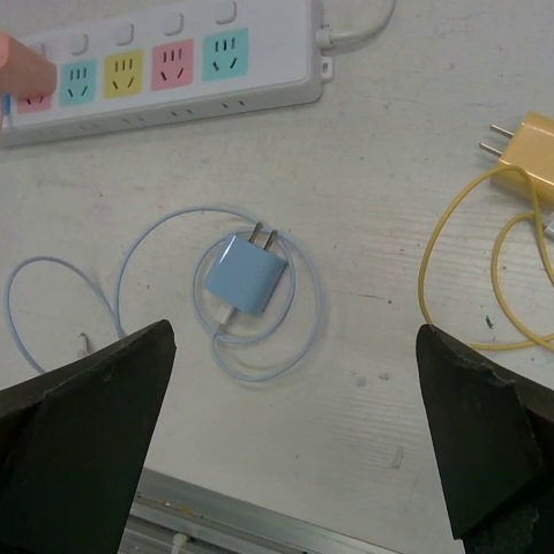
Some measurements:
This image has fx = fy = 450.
Operator: After turning the picture upside down, would the white power strip at (199,58) end up nearer the bottom edge than the yellow plug at (552,150)?
Robot: yes
Operator: Seen from the camera, in which direction would pushing the yellow plug at (552,150) sideways first bring it nearer to the white power strip at (199,58): right or left?
Robot: left
Operator: If a curtain were drawn across the photo starting from the right edge, would the yellow plug at (552,150) be hidden before the centre is?
Robot: yes
Operator: Pulling a blind down over this picture from the top, which disappears first: the yellow plug at (552,150) or the white power strip at (199,58)?
Robot: the white power strip
